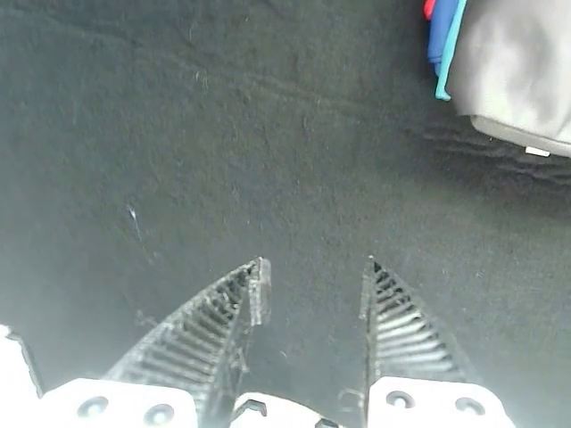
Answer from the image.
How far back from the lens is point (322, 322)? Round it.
11in
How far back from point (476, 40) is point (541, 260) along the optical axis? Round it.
3in
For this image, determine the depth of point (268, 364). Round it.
11in
